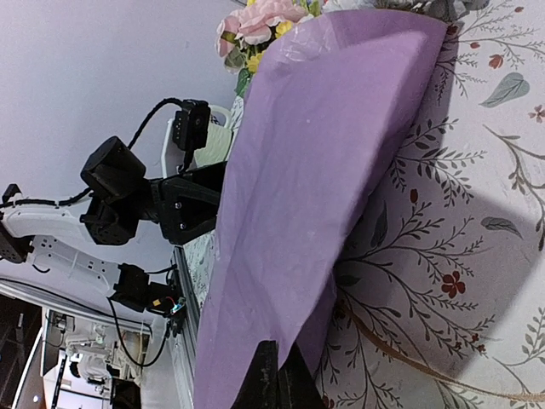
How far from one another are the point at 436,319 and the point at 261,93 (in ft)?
0.54

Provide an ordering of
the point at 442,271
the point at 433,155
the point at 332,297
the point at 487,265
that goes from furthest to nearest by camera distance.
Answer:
the point at 332,297 > the point at 433,155 > the point at 442,271 > the point at 487,265

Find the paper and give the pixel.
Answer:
[311, 162]

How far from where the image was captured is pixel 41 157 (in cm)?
59.3

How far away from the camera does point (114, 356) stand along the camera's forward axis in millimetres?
1154

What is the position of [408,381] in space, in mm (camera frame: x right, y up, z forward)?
(73, -96, 125)

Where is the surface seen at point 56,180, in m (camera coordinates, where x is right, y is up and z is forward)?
(-0.583, 0.061, 0.626)

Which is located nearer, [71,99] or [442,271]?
[442,271]

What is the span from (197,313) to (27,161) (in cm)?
61.9

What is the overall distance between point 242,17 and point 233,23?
28 millimetres

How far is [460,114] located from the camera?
0.15 m

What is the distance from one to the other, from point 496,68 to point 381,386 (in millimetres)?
202

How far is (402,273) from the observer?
155 mm

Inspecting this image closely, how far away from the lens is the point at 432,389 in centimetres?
11.1

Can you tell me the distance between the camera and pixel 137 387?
116.58 inches

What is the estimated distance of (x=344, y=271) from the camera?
198 millimetres

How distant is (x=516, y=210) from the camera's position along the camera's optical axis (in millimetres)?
105

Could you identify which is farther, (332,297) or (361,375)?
(332,297)
